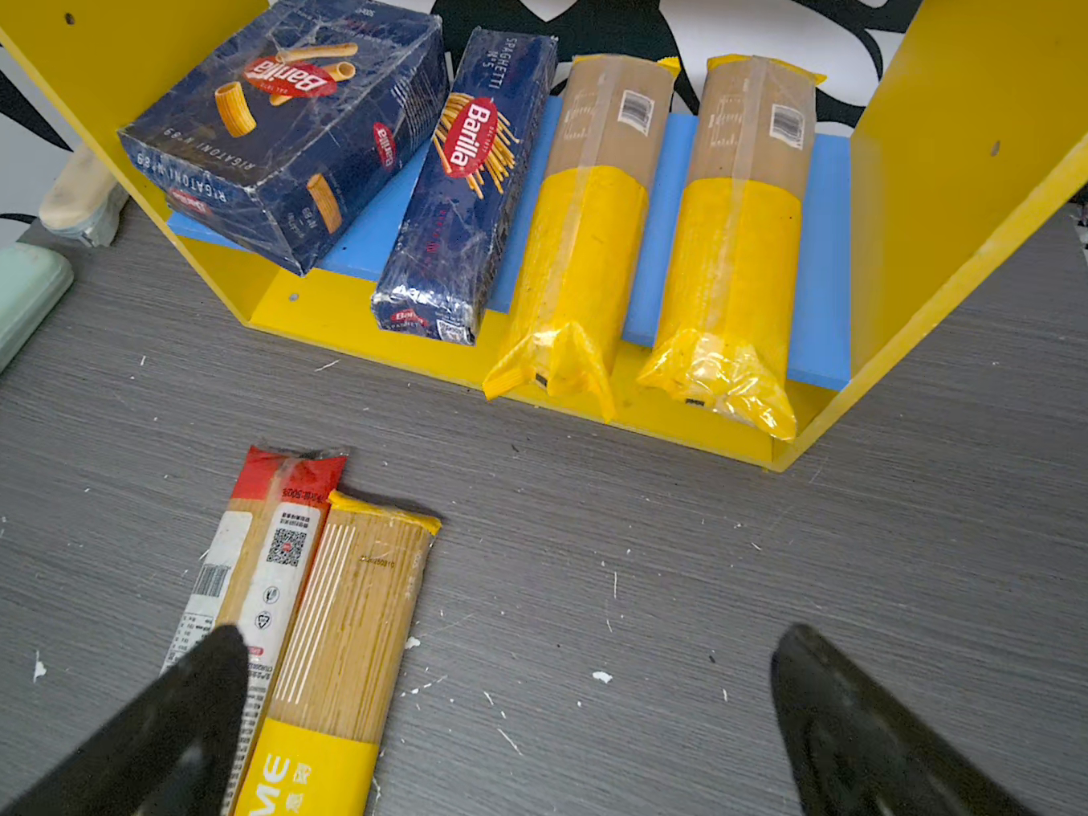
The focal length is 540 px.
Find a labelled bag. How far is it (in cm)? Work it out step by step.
Pixel: (594, 194)
Opposite edges: (533, 219), (641, 239)
Size in pixels = √((641 - 533)² + (239 - 219)²) = 110 px
Real size ≈ 7.0 cm
Distance from the camera = focal length × real size / size in pixels = 540 × 7.0 / 110 = 34.4 cm
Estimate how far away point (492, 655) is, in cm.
38.3
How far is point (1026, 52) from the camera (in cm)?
21.4
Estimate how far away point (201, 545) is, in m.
0.436
